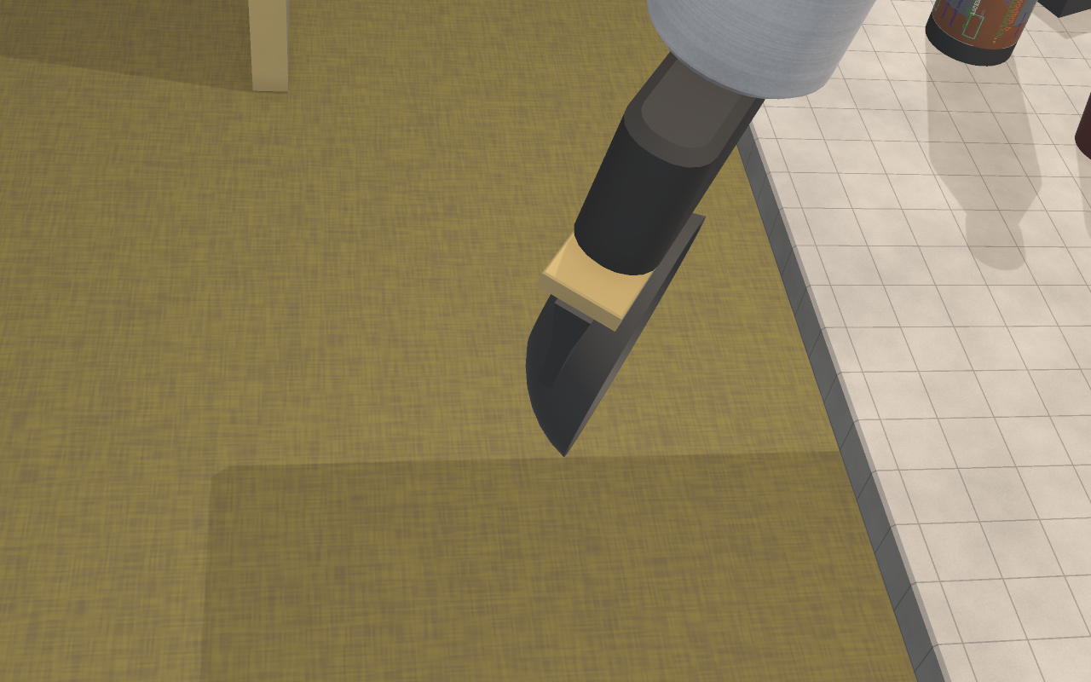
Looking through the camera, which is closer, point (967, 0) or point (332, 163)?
point (967, 0)

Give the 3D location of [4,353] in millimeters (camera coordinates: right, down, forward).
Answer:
(-746, 17, 1762)

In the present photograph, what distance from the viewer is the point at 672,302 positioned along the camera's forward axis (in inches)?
78.54

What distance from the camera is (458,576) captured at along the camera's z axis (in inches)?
63.83

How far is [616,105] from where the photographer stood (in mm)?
2308

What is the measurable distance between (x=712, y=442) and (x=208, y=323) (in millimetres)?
746

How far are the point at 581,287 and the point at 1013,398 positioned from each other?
46.5 cm

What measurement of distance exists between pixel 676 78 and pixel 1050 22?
77.7 cm

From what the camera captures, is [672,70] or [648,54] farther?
[648,54]

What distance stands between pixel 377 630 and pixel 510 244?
28.03 inches

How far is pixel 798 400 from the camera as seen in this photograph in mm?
1893

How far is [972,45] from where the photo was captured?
0.918 metres

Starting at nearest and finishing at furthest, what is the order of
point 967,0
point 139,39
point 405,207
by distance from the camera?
point 967,0 < point 405,207 < point 139,39

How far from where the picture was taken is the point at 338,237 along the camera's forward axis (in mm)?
1994

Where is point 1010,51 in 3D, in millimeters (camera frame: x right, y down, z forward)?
(339, -211, 932)

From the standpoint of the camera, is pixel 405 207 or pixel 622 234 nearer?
pixel 622 234

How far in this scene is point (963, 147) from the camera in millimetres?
862

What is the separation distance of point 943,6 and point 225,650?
108.0cm

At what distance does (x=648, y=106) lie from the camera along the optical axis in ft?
0.999

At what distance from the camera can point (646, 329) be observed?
76.73 inches

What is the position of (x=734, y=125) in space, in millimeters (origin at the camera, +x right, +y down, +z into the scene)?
(46, -53, 314)

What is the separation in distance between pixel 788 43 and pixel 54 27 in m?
2.204

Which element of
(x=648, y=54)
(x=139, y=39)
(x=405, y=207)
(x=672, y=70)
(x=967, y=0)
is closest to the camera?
(x=672, y=70)
